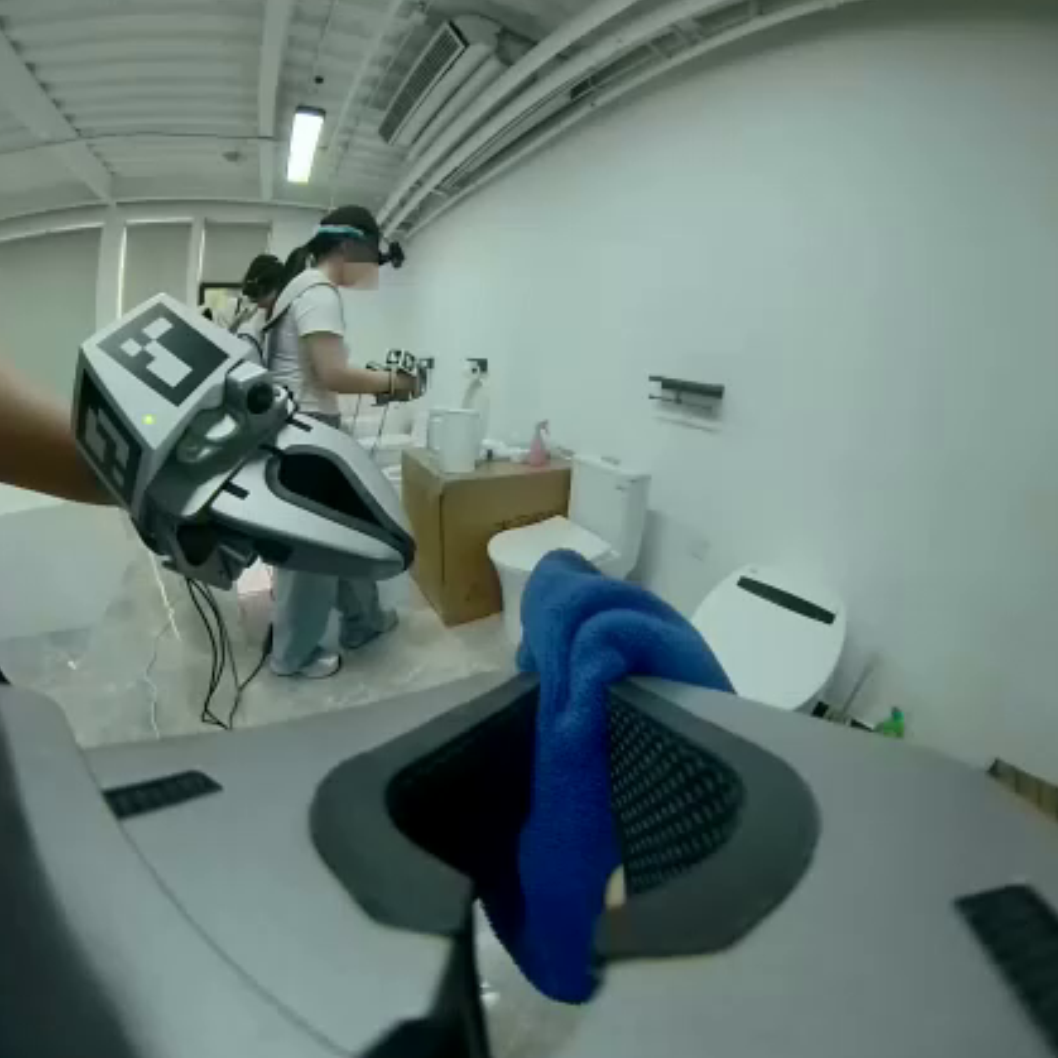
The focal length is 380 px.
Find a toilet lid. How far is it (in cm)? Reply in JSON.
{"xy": [516, 551], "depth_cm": 140.6}
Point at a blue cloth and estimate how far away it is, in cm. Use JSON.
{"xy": [594, 632], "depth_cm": 10.0}
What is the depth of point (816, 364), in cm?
111.0
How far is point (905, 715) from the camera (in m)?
0.940
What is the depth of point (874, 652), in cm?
103.4
